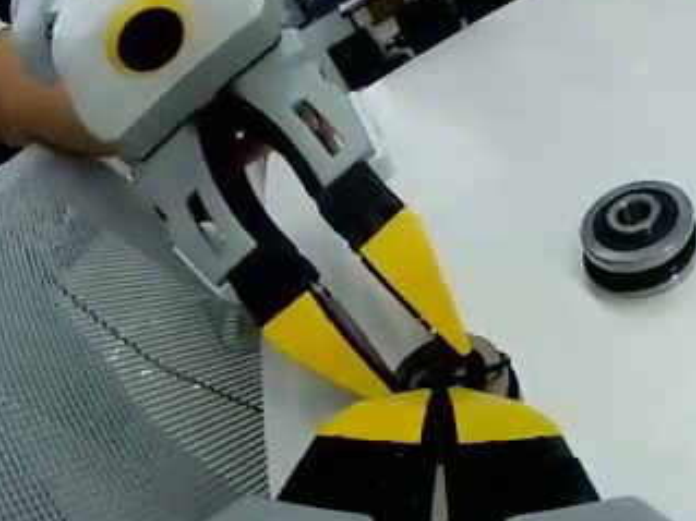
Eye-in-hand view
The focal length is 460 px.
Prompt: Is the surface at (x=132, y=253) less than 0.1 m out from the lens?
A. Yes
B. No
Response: B.

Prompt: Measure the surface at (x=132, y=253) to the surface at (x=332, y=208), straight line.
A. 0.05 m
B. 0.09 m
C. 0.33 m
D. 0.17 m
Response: D.

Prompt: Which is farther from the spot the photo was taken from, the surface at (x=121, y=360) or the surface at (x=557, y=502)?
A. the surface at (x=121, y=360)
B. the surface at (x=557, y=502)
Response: A.

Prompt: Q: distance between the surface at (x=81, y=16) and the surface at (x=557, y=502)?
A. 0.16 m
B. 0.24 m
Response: A.

